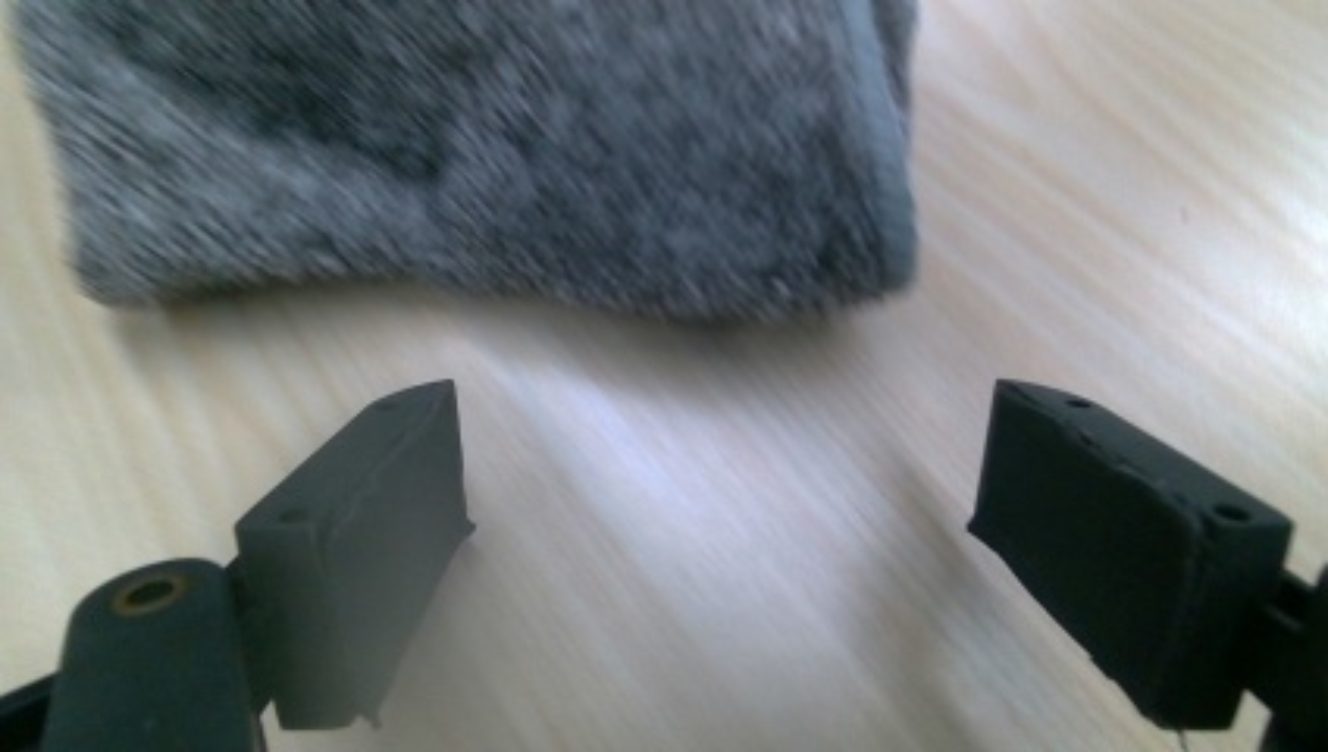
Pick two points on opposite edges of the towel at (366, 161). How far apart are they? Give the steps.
True size ≈ 16.5 cm
Opposite edges: (61, 161), (903, 161)
Size in the image = 903 − 61 = 842 px
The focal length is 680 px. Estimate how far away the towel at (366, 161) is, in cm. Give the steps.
Distance from the camera = focal length × true size / size in the image = 680 × 16.5 / 842 = 13.3 cm
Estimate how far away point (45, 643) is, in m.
0.11
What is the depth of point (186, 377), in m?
0.13
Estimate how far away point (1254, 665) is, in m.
0.06
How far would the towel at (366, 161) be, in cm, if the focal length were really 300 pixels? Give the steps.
Distance from the camera = focal length × true size / size in the image = 300 × 16.5 / 842 = 5.9 cm
